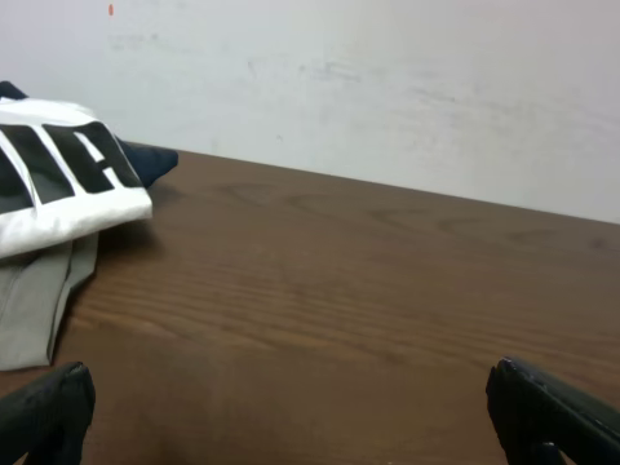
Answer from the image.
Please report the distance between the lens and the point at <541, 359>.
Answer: Roughly 37.7 cm
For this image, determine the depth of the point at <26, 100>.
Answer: Roughly 41.8 cm
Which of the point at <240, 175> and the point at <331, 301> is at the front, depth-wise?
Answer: The point at <331, 301>
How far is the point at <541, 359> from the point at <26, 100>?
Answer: Roughly 55.9 cm
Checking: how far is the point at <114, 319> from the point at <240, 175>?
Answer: Roughly 29.8 cm
